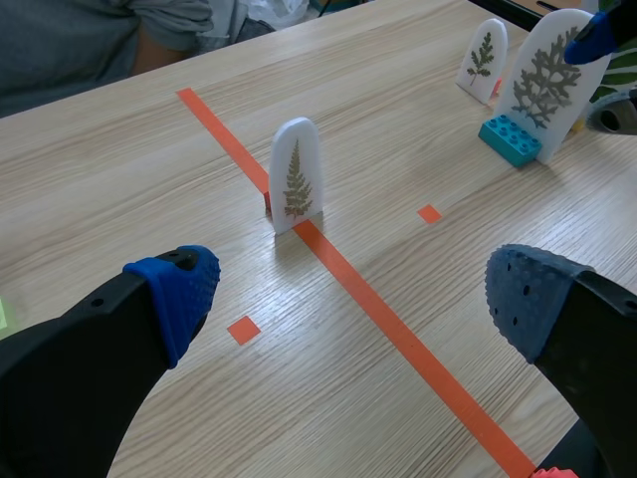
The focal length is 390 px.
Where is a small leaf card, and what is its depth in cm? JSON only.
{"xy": [485, 59], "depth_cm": 48.5}
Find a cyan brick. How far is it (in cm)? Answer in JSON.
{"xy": [511, 137], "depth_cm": 44.4}
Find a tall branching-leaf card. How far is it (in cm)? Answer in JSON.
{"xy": [546, 82], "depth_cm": 41.0}
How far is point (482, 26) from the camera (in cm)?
46.9
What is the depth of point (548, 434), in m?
0.29
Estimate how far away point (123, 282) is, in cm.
8.7
